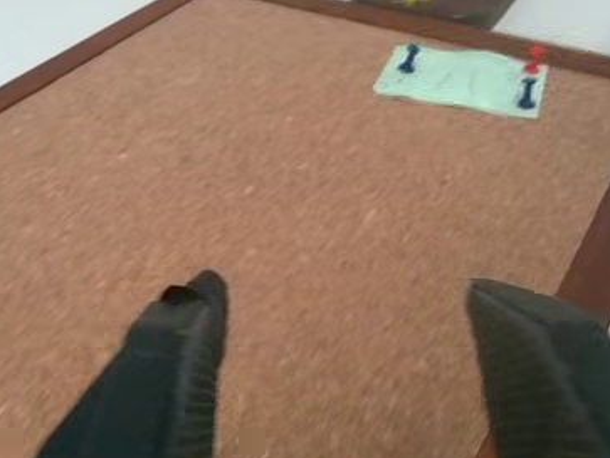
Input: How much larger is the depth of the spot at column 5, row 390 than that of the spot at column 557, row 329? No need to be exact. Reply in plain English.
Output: The extra depth of the spot at column 5, row 390 over the spot at column 557, row 329 is 11 centimetres.
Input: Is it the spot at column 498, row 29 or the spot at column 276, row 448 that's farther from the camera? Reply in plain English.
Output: Measured from the camera, the farther of the spot at column 498, row 29 and the spot at column 276, row 448 is the spot at column 498, row 29.
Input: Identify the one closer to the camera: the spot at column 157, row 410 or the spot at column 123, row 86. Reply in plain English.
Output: Comparing the spot at column 157, row 410 with the spot at column 123, row 86, the nearer to the camera is the spot at column 157, row 410.
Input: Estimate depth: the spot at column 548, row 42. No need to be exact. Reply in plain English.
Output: The range from the camera to the spot at column 548, row 42 is 37 centimetres.
